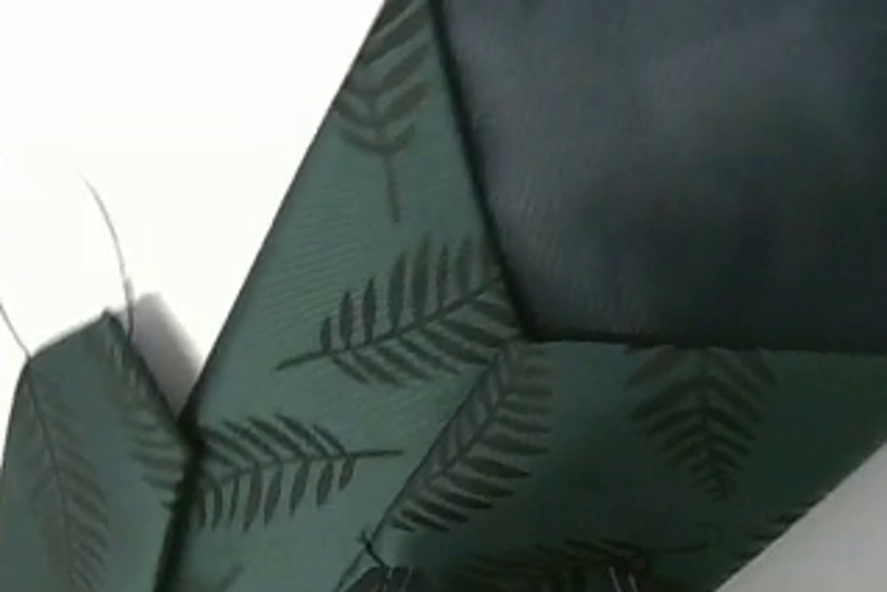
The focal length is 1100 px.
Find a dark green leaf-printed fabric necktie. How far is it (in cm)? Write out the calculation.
Pixel: (624, 251)
Opposite edges: (318, 134), (724, 576)
Apparent span = sqrt((724 - 318)^2 + (576 - 134)^2) = 600 px
True span ≈ 7.6 cm
Distance from the camera = focal length * true span / apparent span = 1100 * 7.6 / 600 = 13.9 cm
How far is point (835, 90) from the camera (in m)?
0.113
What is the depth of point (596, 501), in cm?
13.8
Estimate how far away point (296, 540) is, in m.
0.156
